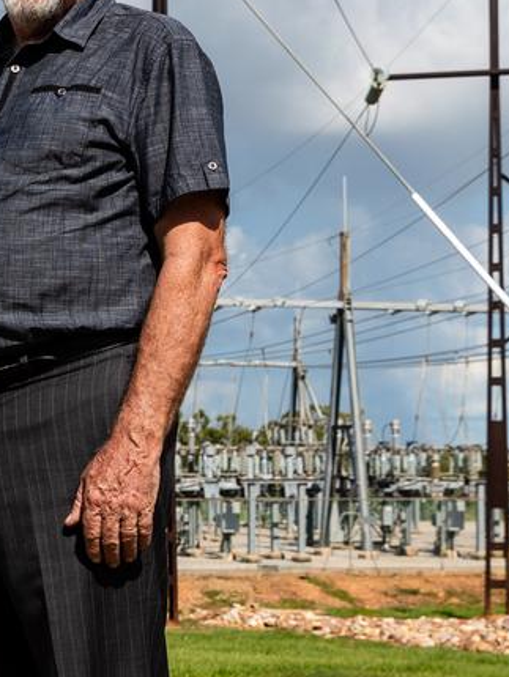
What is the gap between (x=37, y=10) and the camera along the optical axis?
288 cm

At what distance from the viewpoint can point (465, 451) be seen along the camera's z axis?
4224 centimetres

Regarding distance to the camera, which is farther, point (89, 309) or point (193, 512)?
point (193, 512)

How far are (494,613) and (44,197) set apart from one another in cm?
1858

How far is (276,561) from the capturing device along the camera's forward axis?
87.0ft

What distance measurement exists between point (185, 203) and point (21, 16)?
48 cm

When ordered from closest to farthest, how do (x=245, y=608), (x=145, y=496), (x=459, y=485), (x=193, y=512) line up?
(x=145, y=496) < (x=245, y=608) < (x=193, y=512) < (x=459, y=485)

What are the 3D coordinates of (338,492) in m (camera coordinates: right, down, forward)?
(1.73, 3.18, 34.33)

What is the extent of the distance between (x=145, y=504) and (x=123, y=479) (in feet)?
0.18

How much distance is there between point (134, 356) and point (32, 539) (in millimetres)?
345

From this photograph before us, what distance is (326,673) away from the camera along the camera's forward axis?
10683 mm

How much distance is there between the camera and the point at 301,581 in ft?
74.1

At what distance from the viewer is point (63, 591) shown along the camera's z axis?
2681 millimetres

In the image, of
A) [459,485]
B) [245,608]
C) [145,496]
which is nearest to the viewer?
[145,496]

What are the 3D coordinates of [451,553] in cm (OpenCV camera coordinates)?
(349, 382, 2953)

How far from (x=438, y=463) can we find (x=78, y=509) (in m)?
39.6

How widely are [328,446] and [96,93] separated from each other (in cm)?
2940

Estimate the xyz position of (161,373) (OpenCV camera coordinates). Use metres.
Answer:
(-0.15, 0.06, 2.66)

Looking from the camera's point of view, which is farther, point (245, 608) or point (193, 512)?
point (193, 512)

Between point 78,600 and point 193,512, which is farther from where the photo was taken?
point 193,512

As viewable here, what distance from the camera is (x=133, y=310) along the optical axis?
8.99 ft

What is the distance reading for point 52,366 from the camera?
9.00 ft

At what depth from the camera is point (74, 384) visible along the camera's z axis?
273cm
